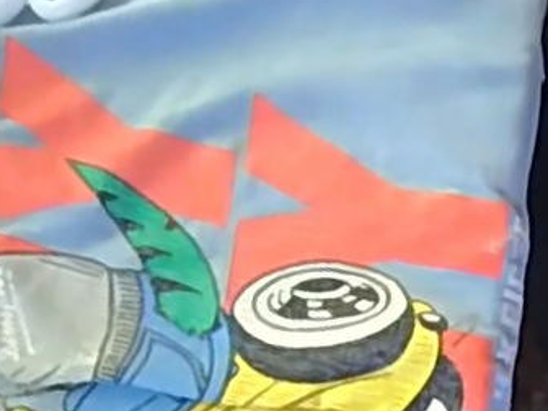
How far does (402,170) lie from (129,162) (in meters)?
0.06

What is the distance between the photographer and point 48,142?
245 millimetres

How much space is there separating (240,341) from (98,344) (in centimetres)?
3.2

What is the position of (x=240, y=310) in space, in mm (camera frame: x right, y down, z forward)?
(-8, 24, 231)

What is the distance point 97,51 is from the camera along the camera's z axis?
25.0 cm

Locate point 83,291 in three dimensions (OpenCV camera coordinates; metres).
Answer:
(-0.044, 0.020, 0.236)

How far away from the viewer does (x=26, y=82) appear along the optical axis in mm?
250

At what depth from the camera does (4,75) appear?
0.820ft

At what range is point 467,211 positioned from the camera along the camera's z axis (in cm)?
23.2

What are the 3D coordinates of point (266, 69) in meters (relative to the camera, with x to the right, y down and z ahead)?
(-0.002, -0.033, 0.246)

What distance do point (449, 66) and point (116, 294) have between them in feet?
0.31

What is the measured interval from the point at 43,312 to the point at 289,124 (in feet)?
0.24

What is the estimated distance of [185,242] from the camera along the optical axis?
23.8 centimetres

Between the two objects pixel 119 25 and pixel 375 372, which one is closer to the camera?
pixel 375 372

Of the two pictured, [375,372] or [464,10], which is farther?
[464,10]

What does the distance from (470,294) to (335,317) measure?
0.03 metres

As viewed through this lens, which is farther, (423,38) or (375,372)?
(423,38)

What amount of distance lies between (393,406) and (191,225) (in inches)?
2.48

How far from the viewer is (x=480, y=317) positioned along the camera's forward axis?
22.6 centimetres

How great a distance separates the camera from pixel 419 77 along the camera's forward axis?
0.24m

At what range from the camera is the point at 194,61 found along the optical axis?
24.7cm
